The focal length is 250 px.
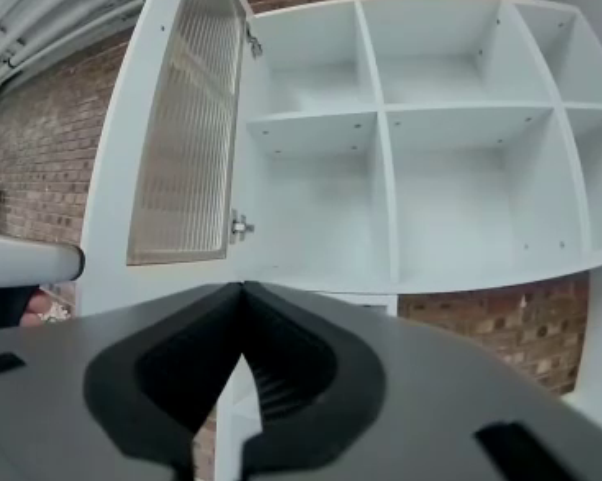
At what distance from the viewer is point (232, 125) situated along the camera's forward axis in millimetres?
390

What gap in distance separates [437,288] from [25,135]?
2.356 meters

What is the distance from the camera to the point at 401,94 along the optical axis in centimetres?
62.7

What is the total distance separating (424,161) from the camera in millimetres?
636

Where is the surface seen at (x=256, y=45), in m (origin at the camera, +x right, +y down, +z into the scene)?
(-0.089, -0.457, 0.459)

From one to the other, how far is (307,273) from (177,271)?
42.1 centimetres

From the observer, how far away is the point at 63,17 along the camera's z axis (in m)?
0.629

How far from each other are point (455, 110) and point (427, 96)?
27.6 centimetres

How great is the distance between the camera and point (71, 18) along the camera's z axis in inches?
25.11

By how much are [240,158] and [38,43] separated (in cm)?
192.4

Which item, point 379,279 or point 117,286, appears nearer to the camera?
point 117,286

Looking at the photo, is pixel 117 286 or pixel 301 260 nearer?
pixel 117 286

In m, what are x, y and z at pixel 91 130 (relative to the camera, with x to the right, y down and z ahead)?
(-1.051, -0.495, 0.875)

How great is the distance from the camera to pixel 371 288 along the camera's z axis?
16.05 inches

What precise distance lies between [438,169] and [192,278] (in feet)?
2.121

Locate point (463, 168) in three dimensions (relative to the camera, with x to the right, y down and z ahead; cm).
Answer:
(44.9, -16.7, 62.1)

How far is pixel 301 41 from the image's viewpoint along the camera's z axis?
1.793 feet

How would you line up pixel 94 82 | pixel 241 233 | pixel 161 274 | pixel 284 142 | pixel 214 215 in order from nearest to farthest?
pixel 161 274
pixel 214 215
pixel 241 233
pixel 284 142
pixel 94 82

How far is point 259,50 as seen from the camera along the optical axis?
0.478 metres

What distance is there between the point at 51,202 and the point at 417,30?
5.735 ft

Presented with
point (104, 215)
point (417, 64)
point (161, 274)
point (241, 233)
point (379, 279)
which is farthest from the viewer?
point (417, 64)

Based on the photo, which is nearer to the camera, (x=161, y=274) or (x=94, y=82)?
(x=161, y=274)

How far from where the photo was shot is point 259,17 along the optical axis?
17.54 inches
